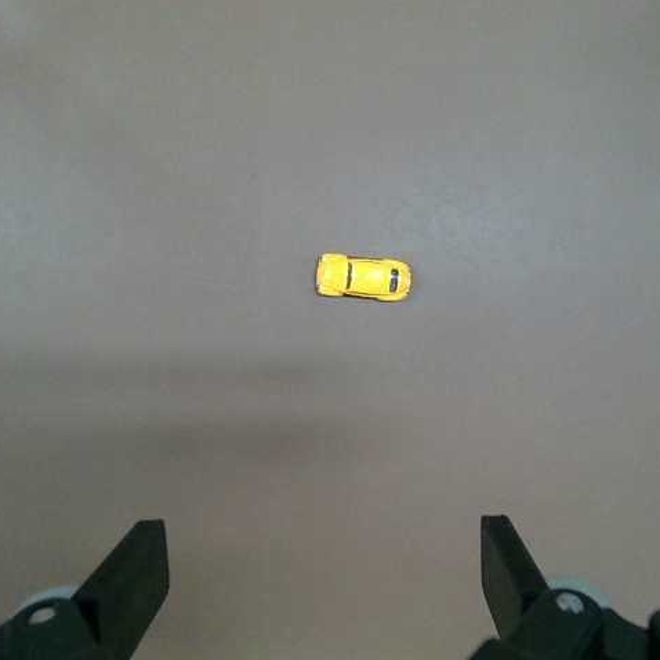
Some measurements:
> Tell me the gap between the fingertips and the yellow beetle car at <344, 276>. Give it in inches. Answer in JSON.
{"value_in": 17.2}
